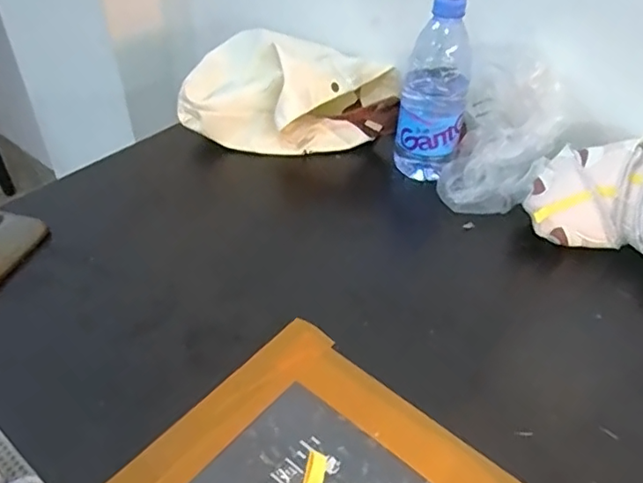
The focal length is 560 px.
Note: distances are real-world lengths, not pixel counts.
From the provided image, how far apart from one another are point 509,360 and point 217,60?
0.485m

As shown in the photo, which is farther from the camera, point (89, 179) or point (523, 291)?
point (89, 179)

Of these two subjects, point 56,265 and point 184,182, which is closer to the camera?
point 56,265

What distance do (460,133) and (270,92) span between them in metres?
0.226

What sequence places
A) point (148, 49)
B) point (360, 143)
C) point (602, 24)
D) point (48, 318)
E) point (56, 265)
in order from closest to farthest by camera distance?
point (48, 318)
point (56, 265)
point (602, 24)
point (360, 143)
point (148, 49)

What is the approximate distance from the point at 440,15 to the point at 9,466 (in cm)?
116.0

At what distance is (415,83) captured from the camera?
2.014 ft

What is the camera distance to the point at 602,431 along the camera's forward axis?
420mm

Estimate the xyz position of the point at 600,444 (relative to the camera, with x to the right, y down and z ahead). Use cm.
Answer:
(20.3, 14.8, 41.1)

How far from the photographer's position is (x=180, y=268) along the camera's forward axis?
0.544 meters

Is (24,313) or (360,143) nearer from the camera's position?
(24,313)

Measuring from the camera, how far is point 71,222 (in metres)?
0.587

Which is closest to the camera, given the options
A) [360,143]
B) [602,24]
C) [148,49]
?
[602,24]

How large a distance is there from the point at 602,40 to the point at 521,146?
0.473 ft

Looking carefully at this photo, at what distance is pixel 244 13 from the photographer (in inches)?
42.48

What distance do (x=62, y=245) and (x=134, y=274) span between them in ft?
0.279

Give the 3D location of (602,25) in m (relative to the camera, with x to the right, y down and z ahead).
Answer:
(0.299, -0.230, 0.601)

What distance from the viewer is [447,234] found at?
61.6 cm

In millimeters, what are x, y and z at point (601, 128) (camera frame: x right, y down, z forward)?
(310, -126, 626)

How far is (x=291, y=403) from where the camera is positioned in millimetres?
427

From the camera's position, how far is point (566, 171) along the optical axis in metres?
0.552

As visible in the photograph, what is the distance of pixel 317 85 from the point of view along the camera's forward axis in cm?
66.7

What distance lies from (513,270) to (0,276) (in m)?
0.496
